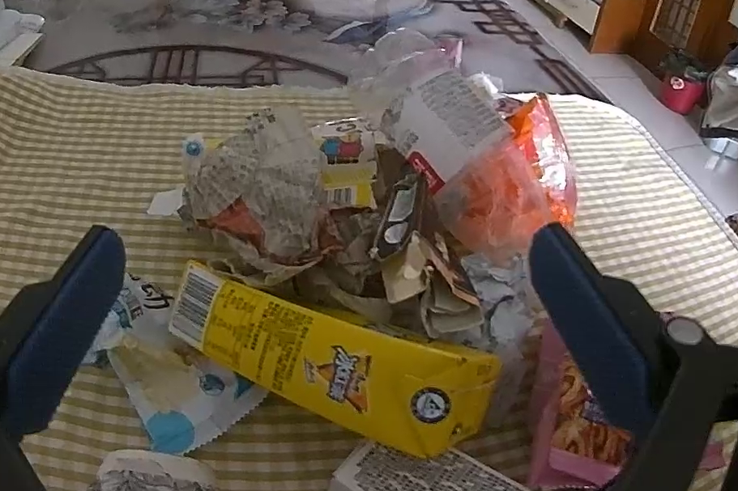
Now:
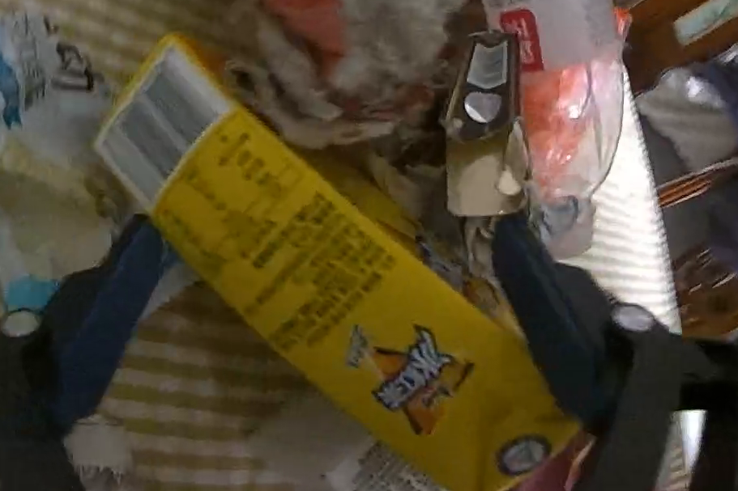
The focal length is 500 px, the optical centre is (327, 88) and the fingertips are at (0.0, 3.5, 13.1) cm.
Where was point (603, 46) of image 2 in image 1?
[478, 144]
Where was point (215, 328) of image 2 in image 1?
[287, 427]
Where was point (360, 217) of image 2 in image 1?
[297, 306]
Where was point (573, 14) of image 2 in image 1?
[444, 136]
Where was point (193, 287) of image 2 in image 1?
[264, 404]
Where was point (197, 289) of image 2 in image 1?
[266, 404]
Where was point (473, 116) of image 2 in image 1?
[390, 241]
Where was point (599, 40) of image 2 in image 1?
[472, 142]
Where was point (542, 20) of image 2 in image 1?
[426, 153]
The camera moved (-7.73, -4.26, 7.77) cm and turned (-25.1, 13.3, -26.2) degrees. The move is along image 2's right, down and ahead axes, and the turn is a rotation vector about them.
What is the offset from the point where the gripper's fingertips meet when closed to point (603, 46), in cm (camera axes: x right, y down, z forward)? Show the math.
Match in image 1: (478, 144)
Lens distortion: too large to triangulate
Depth ~ 16.3 cm
Right of the camera ~ 10.1 cm
Down from the camera ~ -1.6 cm
Offset = (right, down, depth) - fingertips = (10.1, -1.6, 16.3) - (0.0, 3.5, 13.1) = (10.1, -5.1, 3.2) cm
Between the fingers? no
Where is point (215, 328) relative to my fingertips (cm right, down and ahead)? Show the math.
Match in image 1: (287, 427)
Lens distortion: too large to triangulate
Depth ~ 14.0 cm
Right of the camera ~ -3.5 cm
Down from the camera ~ 7.5 cm
Offset = (right, down, depth) - fingertips = (-3.5, 7.5, 14.0) - (0.0, 3.5, 13.1) = (-3.5, 4.0, 0.9) cm
Between the fingers? no
